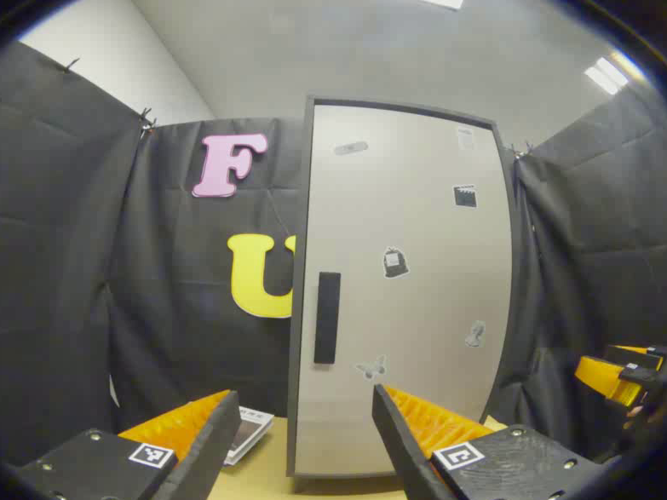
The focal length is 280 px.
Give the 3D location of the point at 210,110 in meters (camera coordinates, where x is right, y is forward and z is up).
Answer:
(-1.279, 2.381, 1.759)

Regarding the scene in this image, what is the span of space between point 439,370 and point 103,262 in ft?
3.655

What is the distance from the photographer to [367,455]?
0.364 metres

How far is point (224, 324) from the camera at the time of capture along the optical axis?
33.36 inches

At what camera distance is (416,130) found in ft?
1.441

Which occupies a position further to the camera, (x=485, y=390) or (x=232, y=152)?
(x=232, y=152)

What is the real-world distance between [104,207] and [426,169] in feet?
3.553

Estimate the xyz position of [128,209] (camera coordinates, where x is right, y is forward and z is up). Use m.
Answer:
(-0.813, 0.853, 0.197)

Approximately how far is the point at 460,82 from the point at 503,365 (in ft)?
8.136

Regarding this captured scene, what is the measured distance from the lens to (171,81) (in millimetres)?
1592

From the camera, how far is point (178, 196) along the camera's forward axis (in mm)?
929

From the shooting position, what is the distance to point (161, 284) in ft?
2.741

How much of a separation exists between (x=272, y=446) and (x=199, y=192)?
106.1cm

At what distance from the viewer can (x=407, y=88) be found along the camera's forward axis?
6.451 ft

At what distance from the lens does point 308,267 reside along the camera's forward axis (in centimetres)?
39.9

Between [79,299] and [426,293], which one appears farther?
[79,299]

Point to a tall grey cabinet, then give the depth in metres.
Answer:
(403,293), 0.401 metres

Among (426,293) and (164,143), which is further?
(164,143)
